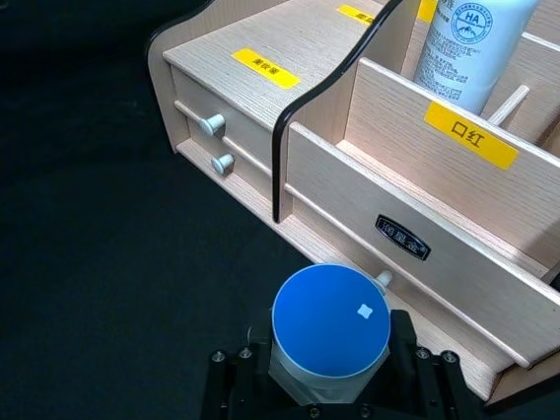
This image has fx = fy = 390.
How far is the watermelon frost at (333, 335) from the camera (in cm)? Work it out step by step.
Actual size ≈ 4.5 cm
Endpoints: (272, 333), (389, 337)
Size in pixels = sqrt((389 - 272)^2 + (337 - 333)^2) = 117 px
Distance from the camera = focal length * actual size / size in pixels = 390 * 4.5 / 117 = 15.0 cm
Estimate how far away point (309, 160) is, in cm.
21.0
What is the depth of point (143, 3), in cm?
45.0
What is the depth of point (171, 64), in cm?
24.7
